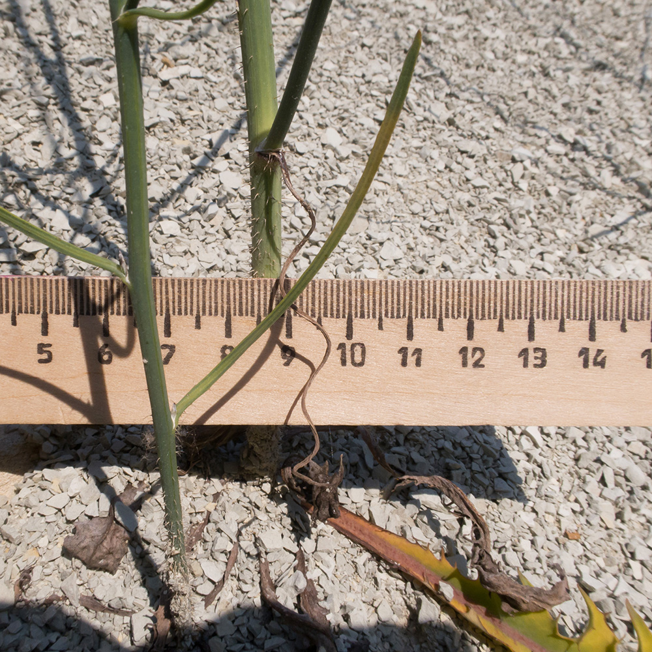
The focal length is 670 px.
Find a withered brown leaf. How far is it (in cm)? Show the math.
Location: (102, 537)
Edge pixels: (83, 562), (140, 488)
Apparent size = √((140 - 83)² + (562 - 488)²) = 93 px
Real size ≈ 1.6 cm
Depth = focal length · real size / apparent size = 670 · 1.6 / 93 = 11.5 cm
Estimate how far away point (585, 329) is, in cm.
12.1
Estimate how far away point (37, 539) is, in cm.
11.6
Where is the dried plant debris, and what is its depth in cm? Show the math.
Location: (479, 541)
Edge pixels: (360, 428), (549, 607)
Apparent size = √((549 - 360)² + (607 - 428)²) = 260 px
Real size ≈ 4.3 cm
Depth = focal length · real size / apparent size = 670 · 4.3 / 260 = 11.1 cm
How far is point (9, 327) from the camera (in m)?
0.114
